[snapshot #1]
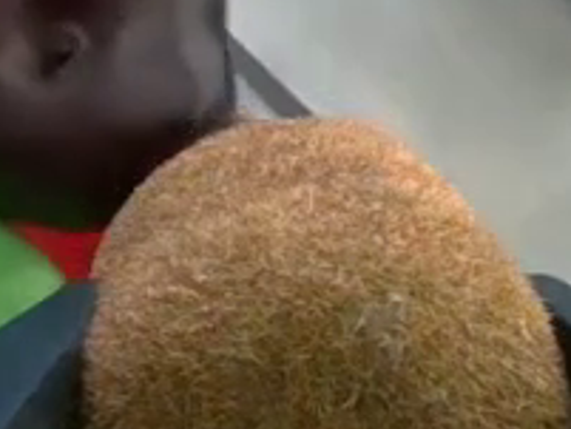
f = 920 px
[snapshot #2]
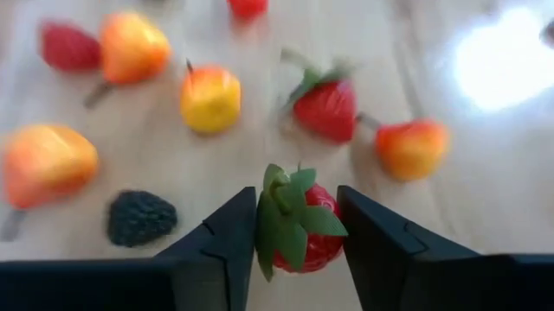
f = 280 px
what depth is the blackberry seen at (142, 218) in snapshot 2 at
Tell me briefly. 11.0cm.
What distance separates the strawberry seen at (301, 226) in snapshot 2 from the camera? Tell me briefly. The strawberry seen at (301, 226) in snapshot 2 sits about 8.3cm away.
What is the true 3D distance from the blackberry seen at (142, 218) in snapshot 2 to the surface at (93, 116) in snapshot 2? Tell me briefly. Best guess: 6.6cm.
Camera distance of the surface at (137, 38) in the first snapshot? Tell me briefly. I'd say 13.6cm.
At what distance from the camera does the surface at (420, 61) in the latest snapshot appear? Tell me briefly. Around 17.7cm.
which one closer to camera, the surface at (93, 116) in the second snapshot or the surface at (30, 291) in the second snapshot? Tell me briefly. The closer one is the surface at (30, 291) in the second snapshot.
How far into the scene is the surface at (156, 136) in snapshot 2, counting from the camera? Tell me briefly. 14.0cm from the camera.
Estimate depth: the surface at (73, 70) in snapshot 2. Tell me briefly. Close to 14.1cm.
